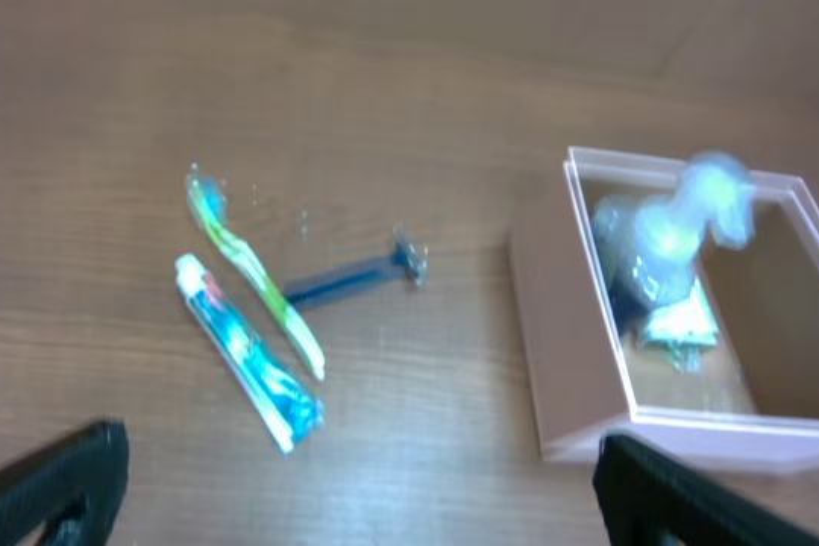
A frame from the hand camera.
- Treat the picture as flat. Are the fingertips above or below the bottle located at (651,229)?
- below
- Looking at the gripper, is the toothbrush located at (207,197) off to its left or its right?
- left
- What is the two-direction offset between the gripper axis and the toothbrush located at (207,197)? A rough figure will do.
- left: 12 cm / down: 5 cm
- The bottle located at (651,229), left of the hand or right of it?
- right
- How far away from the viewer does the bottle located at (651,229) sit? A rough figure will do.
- 28 cm
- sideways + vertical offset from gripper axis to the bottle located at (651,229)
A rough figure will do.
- right: 17 cm / down: 3 cm
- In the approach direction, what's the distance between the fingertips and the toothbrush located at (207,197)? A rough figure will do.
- 32 cm
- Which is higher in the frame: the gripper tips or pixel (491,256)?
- pixel (491,256)
